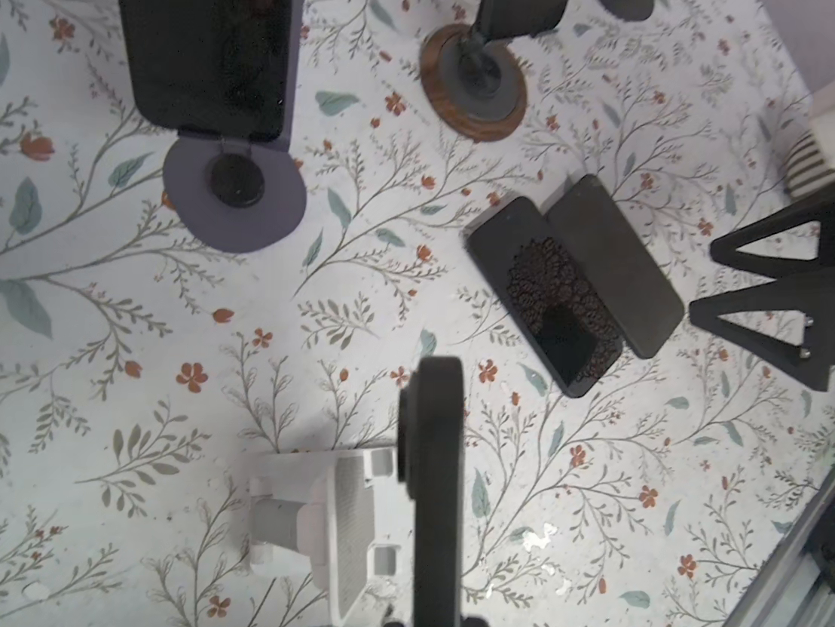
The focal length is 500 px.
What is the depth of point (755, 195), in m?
0.525
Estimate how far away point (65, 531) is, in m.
0.269
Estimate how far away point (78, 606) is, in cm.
26.5
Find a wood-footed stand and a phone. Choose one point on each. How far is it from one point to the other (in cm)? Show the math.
Wood-footed stand: at (484, 120), depth ≈ 40.0 cm
Phone: at (550, 299), depth ≈ 39.6 cm
Gap across the image ≈ 14.2 cm
Depth gap = 40.0 - 39.6 = 0.4 cm
Distance = √(gap across the image² + depth gap²) = √(14.2² + 0.4²) = 14.2 cm
